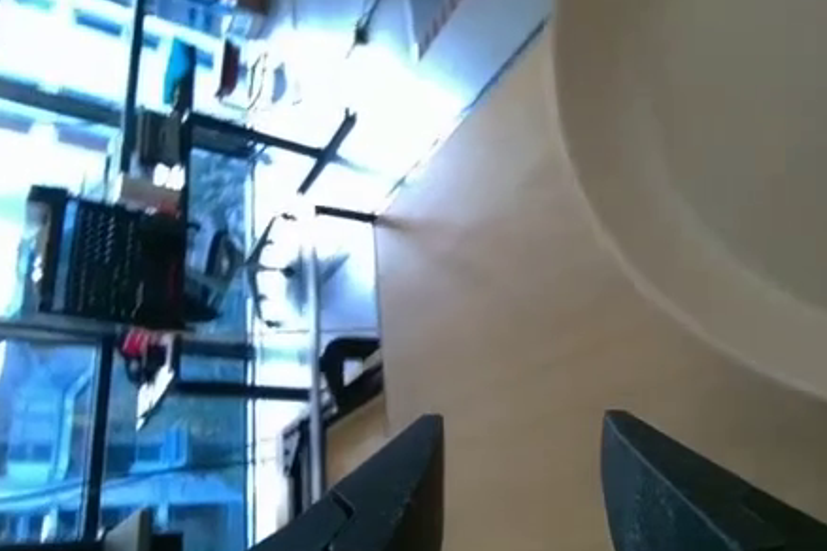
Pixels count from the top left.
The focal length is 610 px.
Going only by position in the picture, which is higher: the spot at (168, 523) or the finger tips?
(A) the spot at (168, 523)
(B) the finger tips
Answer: B
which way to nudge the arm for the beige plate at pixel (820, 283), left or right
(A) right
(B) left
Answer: A
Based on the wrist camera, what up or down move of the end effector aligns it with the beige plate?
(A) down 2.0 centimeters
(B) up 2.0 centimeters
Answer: B
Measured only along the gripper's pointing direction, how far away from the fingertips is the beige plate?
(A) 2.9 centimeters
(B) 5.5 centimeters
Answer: A
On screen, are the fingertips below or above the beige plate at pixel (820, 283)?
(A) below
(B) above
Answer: A
